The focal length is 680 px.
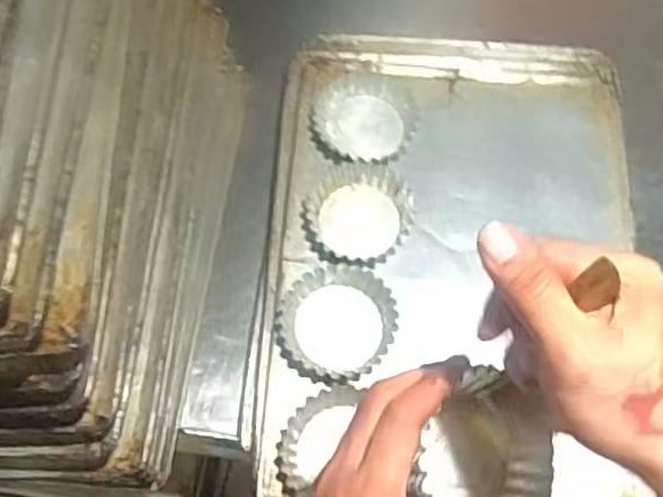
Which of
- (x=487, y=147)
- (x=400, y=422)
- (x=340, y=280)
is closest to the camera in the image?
(x=400, y=422)

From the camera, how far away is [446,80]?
2.349 feet

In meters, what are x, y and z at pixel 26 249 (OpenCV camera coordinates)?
(-0.157, 0.001, 0.366)

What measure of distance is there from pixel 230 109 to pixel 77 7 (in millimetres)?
303

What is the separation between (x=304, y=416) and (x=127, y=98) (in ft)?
0.921

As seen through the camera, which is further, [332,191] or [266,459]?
[332,191]

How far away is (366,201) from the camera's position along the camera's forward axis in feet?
2.169

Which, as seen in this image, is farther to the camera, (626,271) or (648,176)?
(648,176)

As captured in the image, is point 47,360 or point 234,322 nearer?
point 47,360

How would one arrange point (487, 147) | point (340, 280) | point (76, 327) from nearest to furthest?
point (76, 327), point (340, 280), point (487, 147)

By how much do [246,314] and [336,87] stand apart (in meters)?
0.249

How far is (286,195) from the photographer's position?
26.21 inches

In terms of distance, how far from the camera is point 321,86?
715mm

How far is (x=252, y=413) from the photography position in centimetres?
59.7

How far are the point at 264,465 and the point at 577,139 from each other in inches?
17.04

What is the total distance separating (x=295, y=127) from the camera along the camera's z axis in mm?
698

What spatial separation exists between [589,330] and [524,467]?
6.47 inches

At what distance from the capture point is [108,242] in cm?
46.5

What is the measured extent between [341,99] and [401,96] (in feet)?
0.203

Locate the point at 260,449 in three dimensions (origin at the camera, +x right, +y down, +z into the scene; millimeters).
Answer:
(-59, 168, 569)

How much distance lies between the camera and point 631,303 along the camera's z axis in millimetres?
279

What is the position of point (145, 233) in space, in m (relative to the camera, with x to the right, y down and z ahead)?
(-0.138, -0.011, 0.520)

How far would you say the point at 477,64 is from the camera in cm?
73.1
